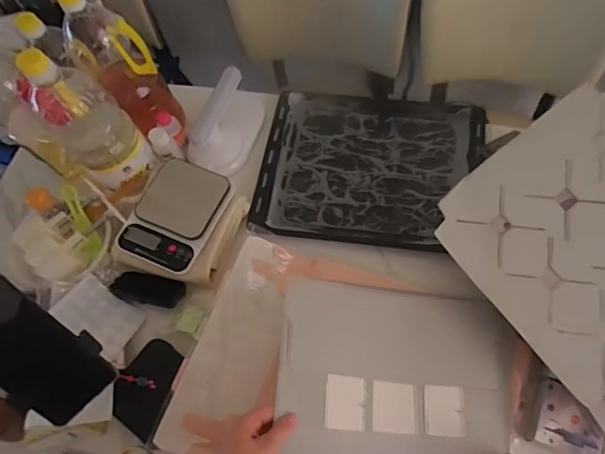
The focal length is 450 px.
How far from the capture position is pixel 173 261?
0.722m

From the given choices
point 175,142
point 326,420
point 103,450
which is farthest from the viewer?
point 175,142

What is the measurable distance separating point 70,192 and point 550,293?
2.404 feet

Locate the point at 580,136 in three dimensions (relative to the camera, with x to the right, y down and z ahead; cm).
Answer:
(39.8, -12.9, 61.1)

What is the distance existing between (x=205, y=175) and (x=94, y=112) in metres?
0.178

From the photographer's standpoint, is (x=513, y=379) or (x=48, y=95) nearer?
(x=513, y=379)

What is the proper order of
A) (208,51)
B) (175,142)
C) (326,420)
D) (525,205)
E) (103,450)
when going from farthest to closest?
1. (208,51)
2. (175,142)
3. (103,450)
4. (525,205)
5. (326,420)

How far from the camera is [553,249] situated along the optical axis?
579mm

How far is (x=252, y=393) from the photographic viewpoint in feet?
2.164

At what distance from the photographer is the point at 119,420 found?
2.208ft

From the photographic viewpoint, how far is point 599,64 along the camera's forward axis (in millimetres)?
956

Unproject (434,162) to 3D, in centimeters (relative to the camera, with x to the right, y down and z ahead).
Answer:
(23.8, -11.5, 79.1)

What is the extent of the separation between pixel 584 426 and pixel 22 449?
77.3cm

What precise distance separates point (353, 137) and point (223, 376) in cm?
46.6

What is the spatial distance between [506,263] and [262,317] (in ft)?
1.194

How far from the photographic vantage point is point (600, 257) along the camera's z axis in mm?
570

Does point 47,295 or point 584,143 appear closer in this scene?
point 584,143

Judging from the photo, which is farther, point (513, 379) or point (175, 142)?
point (175, 142)

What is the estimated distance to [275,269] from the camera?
0.714m

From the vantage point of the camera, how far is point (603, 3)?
2.851 feet

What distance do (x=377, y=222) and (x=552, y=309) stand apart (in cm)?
30.9

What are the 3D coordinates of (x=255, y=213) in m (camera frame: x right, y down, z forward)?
(-0.075, -0.021, 0.781)

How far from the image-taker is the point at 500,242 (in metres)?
0.592
